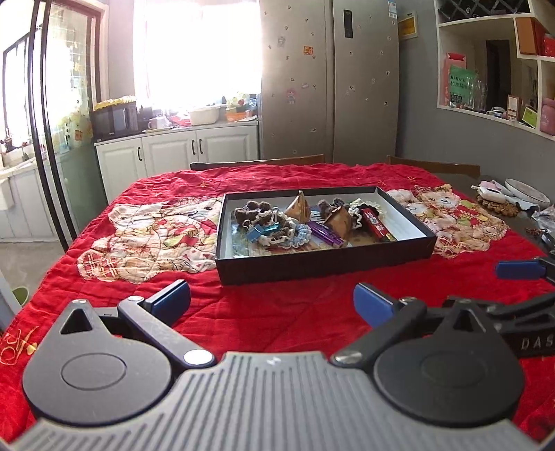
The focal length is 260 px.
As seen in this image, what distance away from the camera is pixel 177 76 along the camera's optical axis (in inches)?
77.12

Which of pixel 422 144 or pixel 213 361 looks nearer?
pixel 213 361

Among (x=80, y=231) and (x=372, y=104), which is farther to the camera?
(x=80, y=231)

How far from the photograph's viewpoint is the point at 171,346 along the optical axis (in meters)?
0.063

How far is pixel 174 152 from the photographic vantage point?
71.27 inches

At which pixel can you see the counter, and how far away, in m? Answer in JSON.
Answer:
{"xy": [180, 128], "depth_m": 1.743}

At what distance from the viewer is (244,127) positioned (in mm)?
1796

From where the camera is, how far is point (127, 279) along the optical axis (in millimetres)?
320

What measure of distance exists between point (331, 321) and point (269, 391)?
237 mm

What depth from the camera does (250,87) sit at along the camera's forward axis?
202.8 cm

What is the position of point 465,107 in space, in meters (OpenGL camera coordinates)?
(1.007, 0.600, -0.988)

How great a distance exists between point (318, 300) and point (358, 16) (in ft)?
5.567

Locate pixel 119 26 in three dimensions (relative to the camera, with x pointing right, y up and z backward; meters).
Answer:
(-1.426, 1.789, -1.532)

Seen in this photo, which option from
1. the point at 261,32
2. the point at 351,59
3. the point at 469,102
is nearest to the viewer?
the point at 469,102

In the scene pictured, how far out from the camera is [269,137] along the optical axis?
4.919ft

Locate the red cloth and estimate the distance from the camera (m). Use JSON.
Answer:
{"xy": [278, 312], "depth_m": 0.277}

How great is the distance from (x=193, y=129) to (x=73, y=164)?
1074mm

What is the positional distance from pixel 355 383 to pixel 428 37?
1788 millimetres

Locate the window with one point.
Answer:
(194, 52)

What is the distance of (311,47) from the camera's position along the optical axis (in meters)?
1.264
